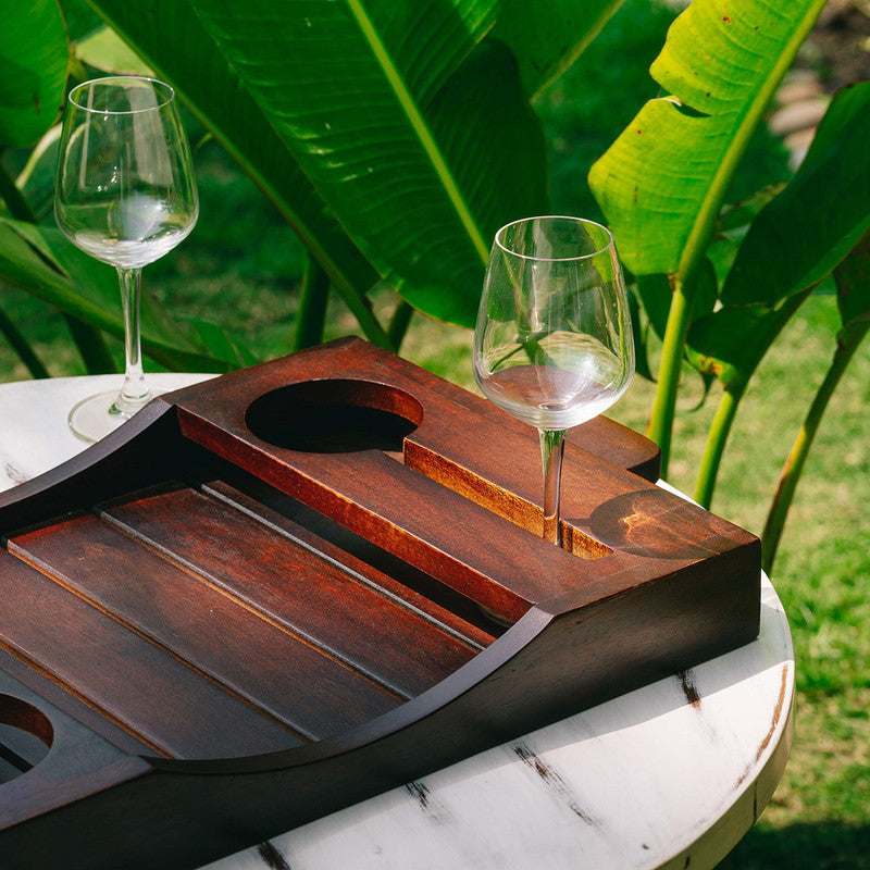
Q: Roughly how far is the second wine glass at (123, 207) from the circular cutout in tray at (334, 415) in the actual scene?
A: ~16.6 centimetres
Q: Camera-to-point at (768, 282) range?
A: ~130.0 centimetres
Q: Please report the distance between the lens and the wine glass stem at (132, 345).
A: ~119.4 centimetres
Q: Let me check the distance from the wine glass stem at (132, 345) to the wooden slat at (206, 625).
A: ~27.7 centimetres
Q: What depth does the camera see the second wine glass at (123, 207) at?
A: ~113.2 centimetres
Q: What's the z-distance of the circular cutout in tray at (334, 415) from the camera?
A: ~111.4 centimetres
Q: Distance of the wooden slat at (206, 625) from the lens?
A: ~96.6 centimetres
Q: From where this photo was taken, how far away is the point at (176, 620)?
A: ~96.8 centimetres
